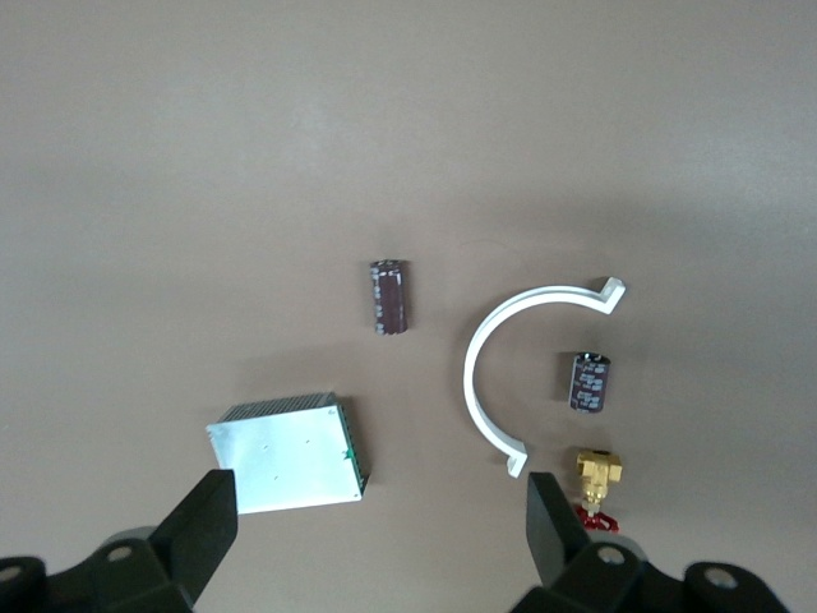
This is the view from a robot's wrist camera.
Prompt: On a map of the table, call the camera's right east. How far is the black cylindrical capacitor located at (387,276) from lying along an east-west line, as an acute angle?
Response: Approximately 86 degrees.

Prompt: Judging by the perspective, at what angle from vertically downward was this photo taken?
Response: Approximately 16 degrees.

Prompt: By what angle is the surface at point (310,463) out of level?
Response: Approximately 0 degrees.

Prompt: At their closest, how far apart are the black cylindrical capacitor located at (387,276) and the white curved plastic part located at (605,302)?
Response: Approximately 5.6 centimetres.

